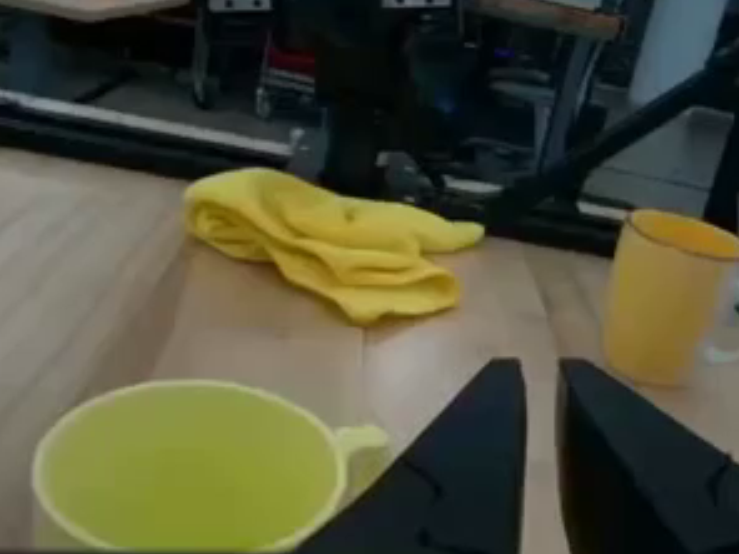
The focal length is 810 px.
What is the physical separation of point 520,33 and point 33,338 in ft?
8.76

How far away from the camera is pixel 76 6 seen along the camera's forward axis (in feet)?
6.46

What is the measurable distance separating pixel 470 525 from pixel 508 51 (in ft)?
9.79

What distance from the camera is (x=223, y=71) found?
178.68 inches

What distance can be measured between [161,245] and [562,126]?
7.447ft

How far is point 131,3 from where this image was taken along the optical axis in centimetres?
216.3

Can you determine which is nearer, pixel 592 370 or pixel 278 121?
pixel 592 370

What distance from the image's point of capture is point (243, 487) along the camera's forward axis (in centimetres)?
28.7

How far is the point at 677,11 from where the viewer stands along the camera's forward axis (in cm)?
488.1

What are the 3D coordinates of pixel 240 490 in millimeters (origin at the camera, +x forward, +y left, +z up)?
(287, 43, -73)

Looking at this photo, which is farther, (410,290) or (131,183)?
(131,183)

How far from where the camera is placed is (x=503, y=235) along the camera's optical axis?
793 mm

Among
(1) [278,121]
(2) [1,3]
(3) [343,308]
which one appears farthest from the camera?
(1) [278,121]

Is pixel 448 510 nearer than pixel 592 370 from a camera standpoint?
Yes

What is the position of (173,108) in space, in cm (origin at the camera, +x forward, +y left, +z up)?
(417.1, 95.5, 83.9)

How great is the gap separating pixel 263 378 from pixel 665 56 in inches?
202.03

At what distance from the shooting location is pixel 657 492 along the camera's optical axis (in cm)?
6.6

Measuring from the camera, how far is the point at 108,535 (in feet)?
0.89

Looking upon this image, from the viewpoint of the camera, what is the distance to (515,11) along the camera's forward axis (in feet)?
7.85

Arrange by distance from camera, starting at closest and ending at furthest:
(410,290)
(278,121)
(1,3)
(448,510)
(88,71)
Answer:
(448,510) → (410,290) → (1,3) → (88,71) → (278,121)

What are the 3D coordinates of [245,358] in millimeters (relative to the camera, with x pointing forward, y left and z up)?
(484, 70, -47)

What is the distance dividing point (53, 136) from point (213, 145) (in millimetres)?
142
